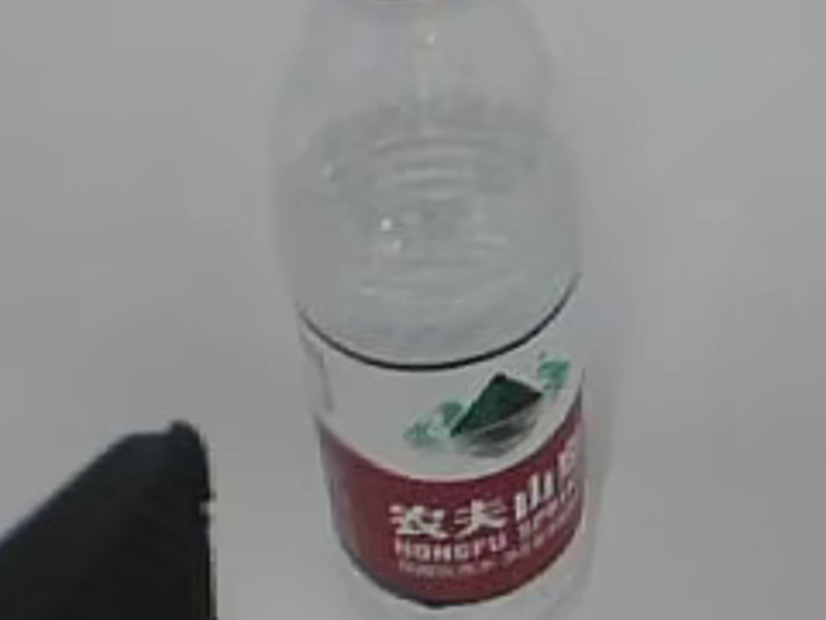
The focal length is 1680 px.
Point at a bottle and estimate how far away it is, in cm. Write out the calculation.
Location: (428, 177)
Edges: (283, 256), (575, 233)
Size in the image = sqrt((575 - 283)^2 + (256 - 233)^2) = 293 px
Real size: about 5.8 cm
Depth = focal length * real size / size in the image = 1680 * 5.8 / 293 = 33.3 cm
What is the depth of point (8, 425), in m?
0.474
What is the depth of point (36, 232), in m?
0.524
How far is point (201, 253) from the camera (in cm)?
51.9
